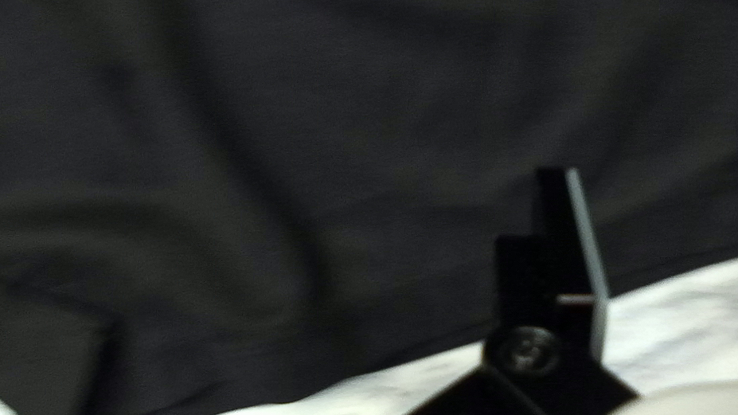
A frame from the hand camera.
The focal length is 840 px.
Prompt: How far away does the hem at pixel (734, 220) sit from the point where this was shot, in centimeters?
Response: ~27.4 cm

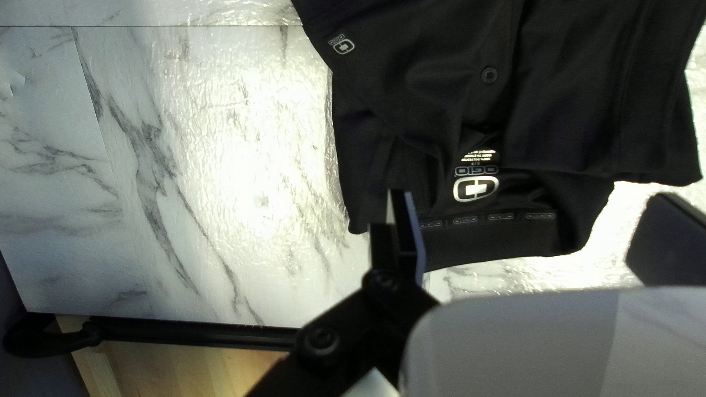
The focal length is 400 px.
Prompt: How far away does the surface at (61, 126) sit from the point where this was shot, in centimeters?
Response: ~36.3 cm

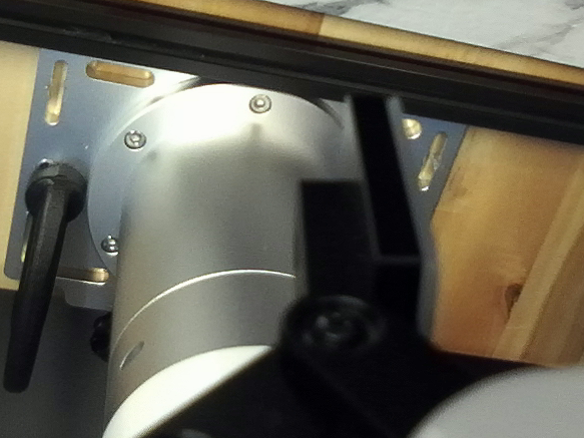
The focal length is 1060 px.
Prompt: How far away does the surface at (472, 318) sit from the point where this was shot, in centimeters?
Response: ~53.9 cm

